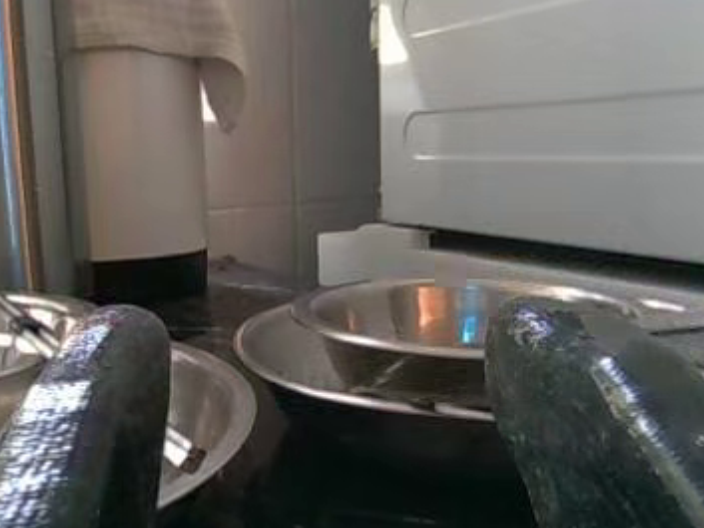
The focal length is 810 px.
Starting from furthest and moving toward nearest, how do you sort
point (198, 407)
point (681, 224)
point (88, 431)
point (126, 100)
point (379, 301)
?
point (126, 100), point (681, 224), point (379, 301), point (198, 407), point (88, 431)

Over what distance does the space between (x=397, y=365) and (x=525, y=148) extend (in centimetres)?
28.2

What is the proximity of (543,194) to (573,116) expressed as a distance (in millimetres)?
48

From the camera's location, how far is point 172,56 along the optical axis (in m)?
0.535

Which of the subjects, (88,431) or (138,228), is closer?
(88,431)

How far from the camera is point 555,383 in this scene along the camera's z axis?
0.083 m

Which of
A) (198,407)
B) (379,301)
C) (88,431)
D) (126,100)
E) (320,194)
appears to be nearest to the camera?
(88,431)

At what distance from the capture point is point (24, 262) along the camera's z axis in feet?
1.217

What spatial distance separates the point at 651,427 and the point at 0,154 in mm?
353

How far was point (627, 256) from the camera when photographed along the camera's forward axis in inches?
17.99

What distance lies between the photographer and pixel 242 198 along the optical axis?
74.5 centimetres

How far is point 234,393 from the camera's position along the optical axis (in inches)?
9.01

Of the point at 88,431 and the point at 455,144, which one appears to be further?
the point at 455,144

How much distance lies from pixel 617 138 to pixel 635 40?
50 millimetres

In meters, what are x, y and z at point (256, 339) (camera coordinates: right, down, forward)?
(-0.037, 0.029, 0.303)

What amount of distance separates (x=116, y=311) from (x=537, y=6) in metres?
0.438

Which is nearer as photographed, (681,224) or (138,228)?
(681,224)

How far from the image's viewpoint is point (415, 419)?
0.224 m

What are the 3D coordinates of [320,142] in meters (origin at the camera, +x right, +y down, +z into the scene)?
(-0.033, -0.121, 0.782)

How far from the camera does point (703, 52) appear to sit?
39.7 centimetres

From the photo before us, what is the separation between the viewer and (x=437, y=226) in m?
0.566

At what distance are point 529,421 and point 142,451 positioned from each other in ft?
0.139

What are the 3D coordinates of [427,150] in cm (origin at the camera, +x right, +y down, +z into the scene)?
(5.2, -8.1, 57.0)
